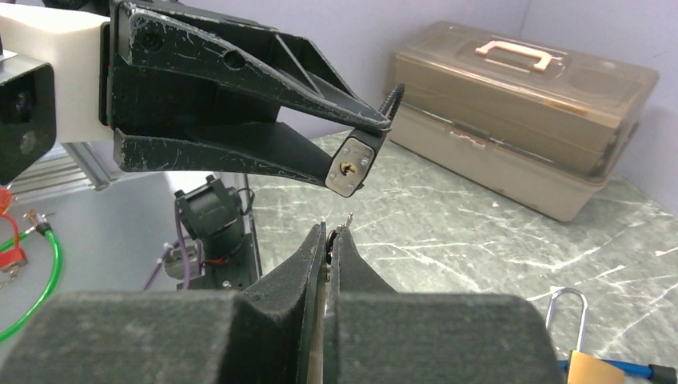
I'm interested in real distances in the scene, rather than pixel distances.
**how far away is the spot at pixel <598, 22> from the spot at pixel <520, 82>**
27.2 centimeters

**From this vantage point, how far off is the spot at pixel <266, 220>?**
64.6 centimeters

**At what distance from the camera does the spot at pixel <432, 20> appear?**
74.9 centimeters

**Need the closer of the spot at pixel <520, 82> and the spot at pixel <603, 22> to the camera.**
the spot at pixel <520, 82>

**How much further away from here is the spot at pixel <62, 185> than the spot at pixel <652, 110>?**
15.3 centimeters

